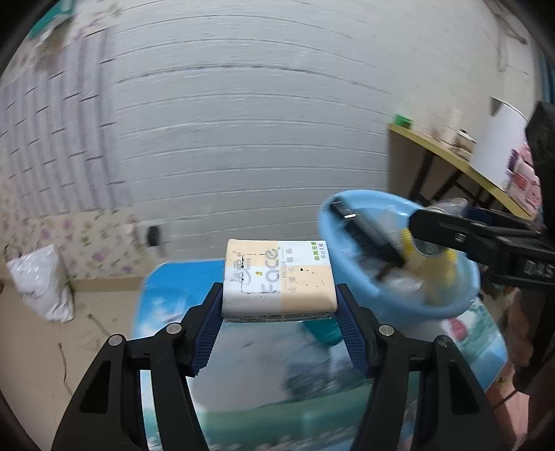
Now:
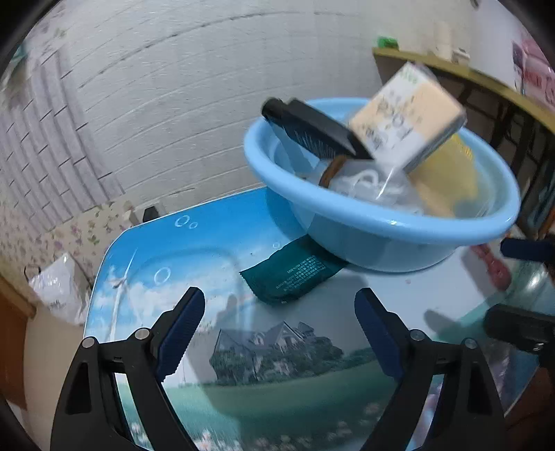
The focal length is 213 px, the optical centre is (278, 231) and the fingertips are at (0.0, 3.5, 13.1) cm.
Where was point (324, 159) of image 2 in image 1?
[370, 255]
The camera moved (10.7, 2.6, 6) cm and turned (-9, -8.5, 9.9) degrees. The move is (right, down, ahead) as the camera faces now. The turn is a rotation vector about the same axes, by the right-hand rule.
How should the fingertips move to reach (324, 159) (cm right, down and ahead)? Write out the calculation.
Match in image 1: (370, 255)
Lens distortion: too large to triangulate
Estimated depth ≈ 15.7 cm
Right of the camera ≈ 3.6 cm
Down from the camera ≈ -5.7 cm
Offset = (right, down, depth) - fingertips = (3.6, -5.7, 15.7) - (0.0, 3.5, 13.1) = (3.6, -9.2, 2.6) cm
Is that point where the fingertips would close? no
